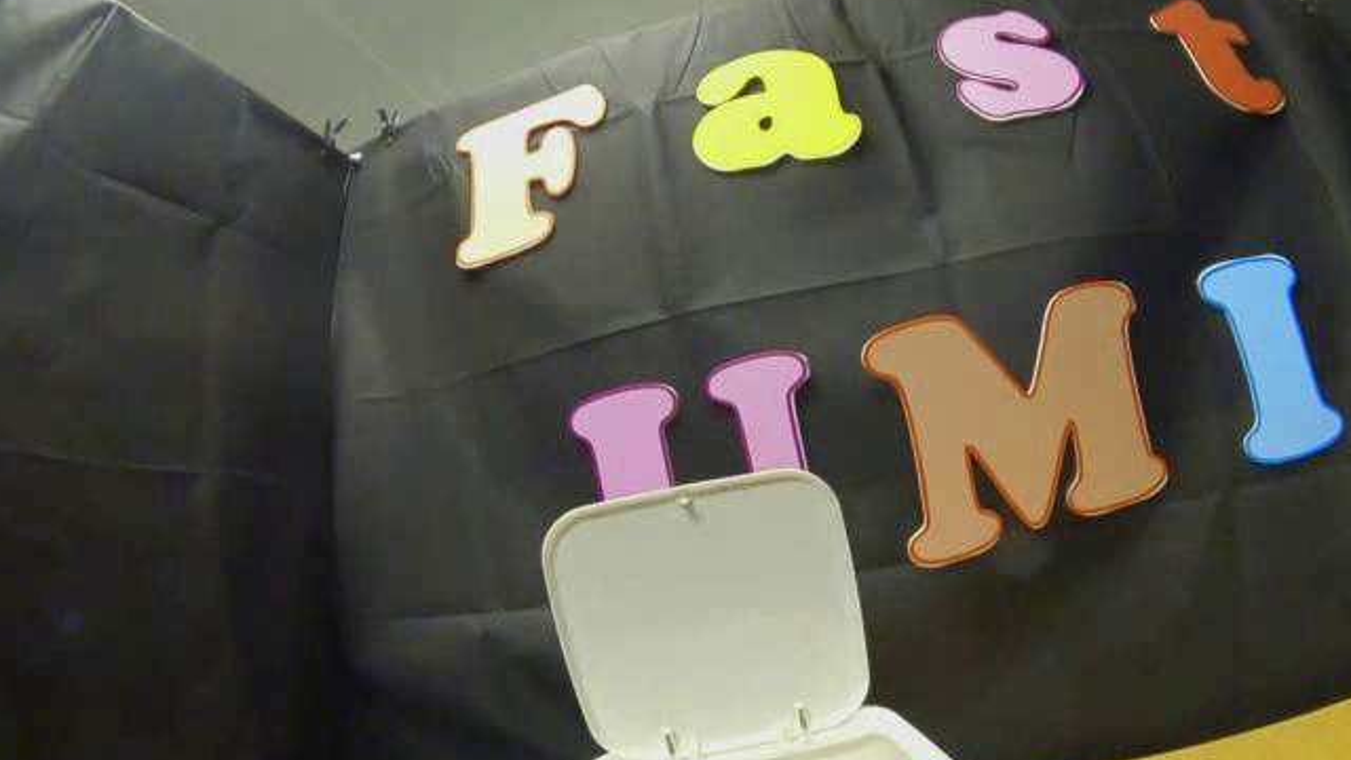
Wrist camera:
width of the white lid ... 18.8 cm
